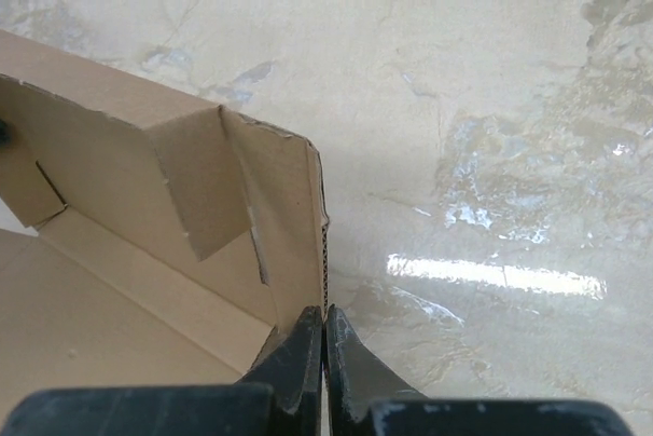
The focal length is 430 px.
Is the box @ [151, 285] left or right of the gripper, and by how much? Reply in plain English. Approximately 106 mm to the left.
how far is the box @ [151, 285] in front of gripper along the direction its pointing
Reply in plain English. Looks like 72 mm.
